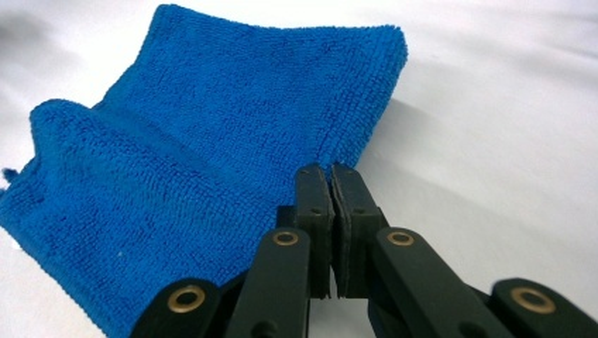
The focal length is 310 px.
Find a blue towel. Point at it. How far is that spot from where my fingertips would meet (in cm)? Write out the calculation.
Where the fingertips would meet: pixel (322, 186), depth ~ 11.2 cm
Blue towel: pixel (153, 186), depth ~ 11.7 cm
Forward = object depth - fingertip depth = 11.7 - 11.2 = 0.5 cm
Right of the fingertips ~ -6.4 cm
Down from the fingertips ~ 0.0 cm
Total distance = sqrt(forward**2 + right**2 + down**2) = sqrt(0.5**2 + (-6.4)**2 + 0.0**2) = 6.4 cm
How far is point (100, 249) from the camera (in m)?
0.119
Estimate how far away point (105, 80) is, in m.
0.199
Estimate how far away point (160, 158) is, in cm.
12.3
